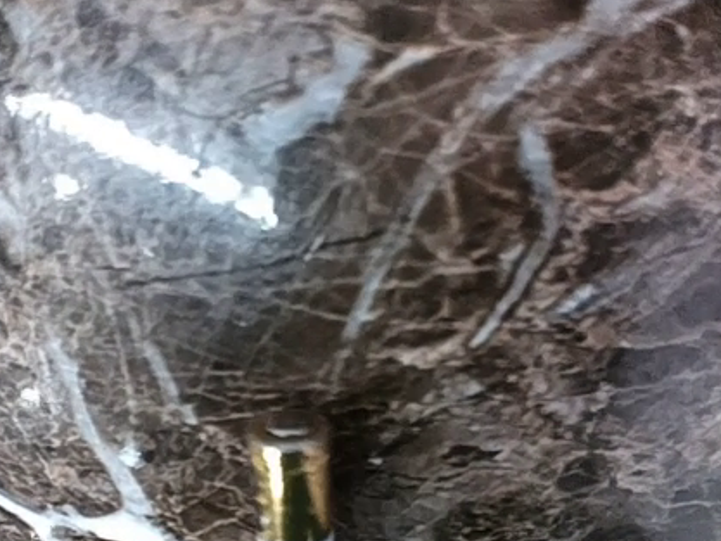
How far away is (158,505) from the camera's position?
0.294ft

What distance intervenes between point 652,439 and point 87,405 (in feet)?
0.26

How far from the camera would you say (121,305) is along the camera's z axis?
0.232 ft

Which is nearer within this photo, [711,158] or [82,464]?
[711,158]

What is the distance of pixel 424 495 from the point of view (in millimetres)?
79

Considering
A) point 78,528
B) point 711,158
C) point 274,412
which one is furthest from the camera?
point 78,528

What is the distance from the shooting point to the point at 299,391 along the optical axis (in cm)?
7.3

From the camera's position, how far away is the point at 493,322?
6.5 cm

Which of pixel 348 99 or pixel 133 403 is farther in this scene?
pixel 133 403

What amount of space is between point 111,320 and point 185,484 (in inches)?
1.20

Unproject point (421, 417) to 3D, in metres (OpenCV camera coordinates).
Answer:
(0.008, 0.018, 0.072)

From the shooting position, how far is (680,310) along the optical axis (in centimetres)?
6.1

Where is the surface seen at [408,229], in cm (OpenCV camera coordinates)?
(0.5, -0.4, 6.1)

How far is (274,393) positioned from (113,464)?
35 millimetres

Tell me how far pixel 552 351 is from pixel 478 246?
16mm

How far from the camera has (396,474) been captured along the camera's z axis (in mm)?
78

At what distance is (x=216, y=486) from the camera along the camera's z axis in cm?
8.5

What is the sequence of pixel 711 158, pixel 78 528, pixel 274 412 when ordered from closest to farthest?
pixel 711 158
pixel 274 412
pixel 78 528

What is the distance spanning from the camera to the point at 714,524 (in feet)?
0.25

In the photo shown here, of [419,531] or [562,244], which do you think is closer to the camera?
[562,244]

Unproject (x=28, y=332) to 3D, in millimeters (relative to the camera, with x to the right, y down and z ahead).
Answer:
(-48, 8, 76)
